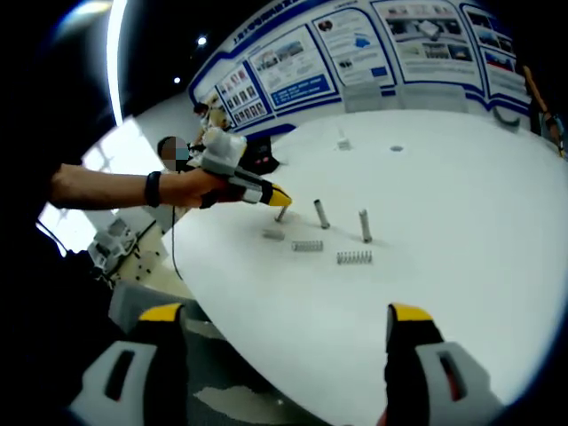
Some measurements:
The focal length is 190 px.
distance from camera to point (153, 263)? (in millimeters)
2167 mm.
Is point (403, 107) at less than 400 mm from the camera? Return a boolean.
False
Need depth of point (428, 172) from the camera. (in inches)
12.6 in.
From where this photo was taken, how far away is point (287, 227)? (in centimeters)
37.5 cm.
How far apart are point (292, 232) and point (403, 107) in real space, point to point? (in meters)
0.988 m.
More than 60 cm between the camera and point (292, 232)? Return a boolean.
False
